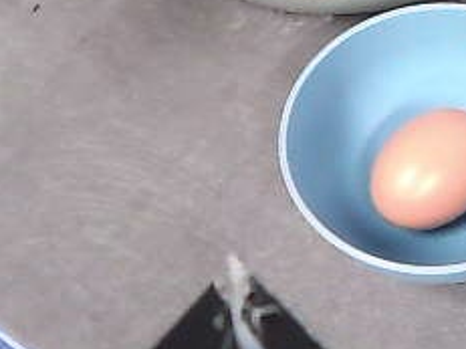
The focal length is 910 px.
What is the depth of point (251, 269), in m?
0.40
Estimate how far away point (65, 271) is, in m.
0.43
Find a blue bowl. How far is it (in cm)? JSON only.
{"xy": [408, 61], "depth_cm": 39.5}
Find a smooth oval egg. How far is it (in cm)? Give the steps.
Location: (434, 166)
Edges: (405, 126), (463, 213)
Size in the image = √((463 − 405)² + (213 − 126)²) = 105 px
Physical size ≈ 4.2 cm
Distance = focal length × physical size ÷ size in the image = 910 × 4.2 ÷ 105 = 36.4 cm
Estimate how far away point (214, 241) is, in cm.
41.6
